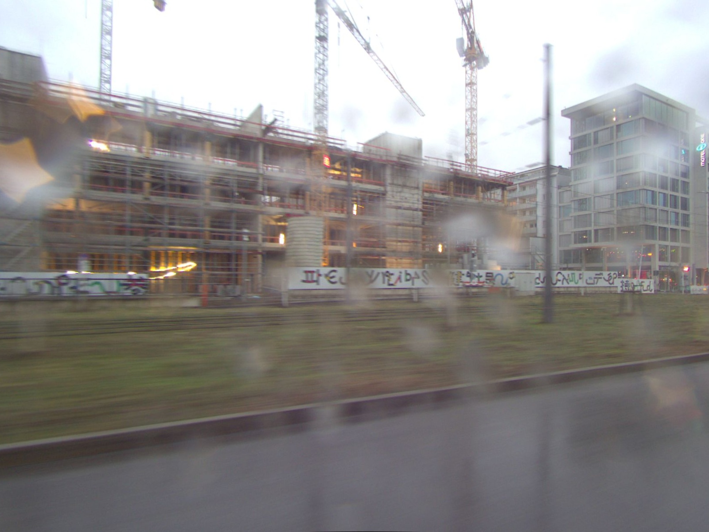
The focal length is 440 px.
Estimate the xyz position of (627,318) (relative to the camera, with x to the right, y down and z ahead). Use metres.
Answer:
(9.84, 1.82, 15.42)

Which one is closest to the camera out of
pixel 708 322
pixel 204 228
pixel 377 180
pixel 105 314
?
pixel 708 322

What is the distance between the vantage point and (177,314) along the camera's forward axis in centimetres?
2012

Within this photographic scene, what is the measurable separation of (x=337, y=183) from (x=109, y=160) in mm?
23067

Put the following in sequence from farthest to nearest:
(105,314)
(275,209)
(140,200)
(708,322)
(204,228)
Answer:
1. (275,209)
2. (204,228)
3. (140,200)
4. (105,314)
5. (708,322)

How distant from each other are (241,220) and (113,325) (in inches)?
1432

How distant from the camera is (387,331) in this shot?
12544 millimetres

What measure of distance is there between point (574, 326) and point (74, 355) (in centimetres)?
1288

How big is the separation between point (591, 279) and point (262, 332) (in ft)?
193

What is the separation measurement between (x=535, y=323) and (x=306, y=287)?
1153 inches

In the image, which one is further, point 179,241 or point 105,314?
point 179,241

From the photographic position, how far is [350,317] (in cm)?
1788

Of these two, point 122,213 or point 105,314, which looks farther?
point 122,213

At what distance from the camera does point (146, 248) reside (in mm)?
39644

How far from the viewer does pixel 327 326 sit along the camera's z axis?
1429 centimetres

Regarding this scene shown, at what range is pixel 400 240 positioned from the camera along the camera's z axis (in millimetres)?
55840

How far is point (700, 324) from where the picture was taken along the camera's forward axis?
12221 mm

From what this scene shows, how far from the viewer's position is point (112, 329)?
13.9m

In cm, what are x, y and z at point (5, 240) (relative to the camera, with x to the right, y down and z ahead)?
(-2635, -189, 3382)

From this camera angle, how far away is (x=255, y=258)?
155 ft

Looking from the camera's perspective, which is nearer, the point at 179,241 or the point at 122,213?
the point at 122,213

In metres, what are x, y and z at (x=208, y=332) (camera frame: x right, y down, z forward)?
(-4.33, 1.89, 13.04)

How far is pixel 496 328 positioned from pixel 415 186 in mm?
46558
